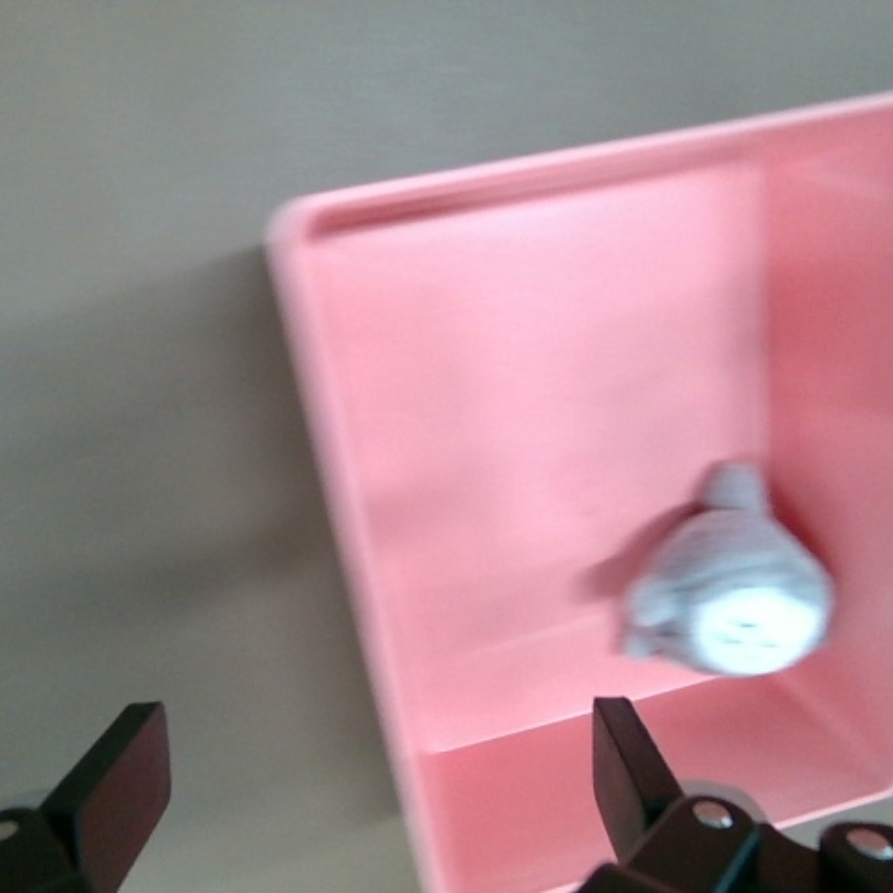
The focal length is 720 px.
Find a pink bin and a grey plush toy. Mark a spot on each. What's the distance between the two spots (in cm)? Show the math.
Pink bin: at (533, 339), depth ≈ 35.0 cm
Grey plush toy: at (732, 599), depth ≈ 33.4 cm
Difference in the image plane ≈ 15.3 cm
Depth difference = 35.0 - 33.4 = 1.6 cm
Total distance = √(difference in the image plane² + depth difference²) = √(15.3² + 1.6²) = 15.4 cm
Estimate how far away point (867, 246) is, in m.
0.29
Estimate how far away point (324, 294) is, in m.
0.33
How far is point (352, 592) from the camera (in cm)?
37.5
